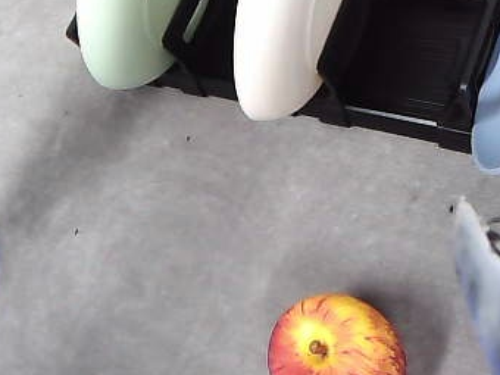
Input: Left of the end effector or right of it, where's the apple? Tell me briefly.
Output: Going by the photo, right.
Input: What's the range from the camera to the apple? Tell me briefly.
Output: That's 34.9 cm.
